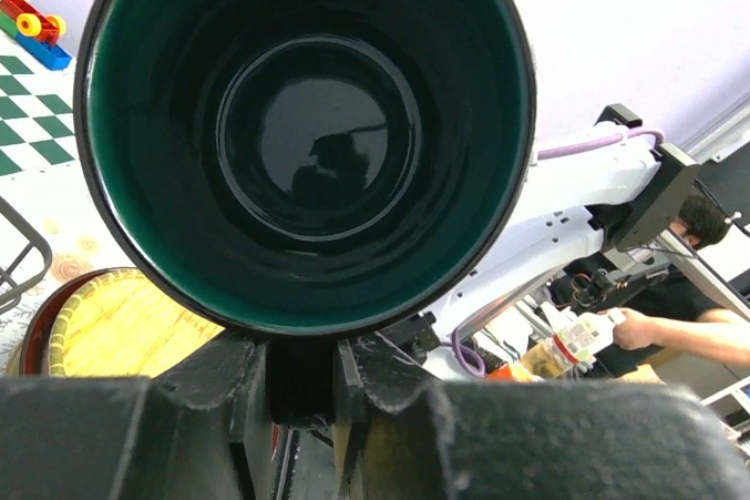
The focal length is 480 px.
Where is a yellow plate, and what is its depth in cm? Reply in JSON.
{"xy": [123, 334], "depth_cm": 34.9}
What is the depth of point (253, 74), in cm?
12.7
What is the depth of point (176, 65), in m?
0.114
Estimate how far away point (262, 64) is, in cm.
12.6
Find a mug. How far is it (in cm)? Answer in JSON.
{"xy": [306, 98], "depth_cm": 13.1}
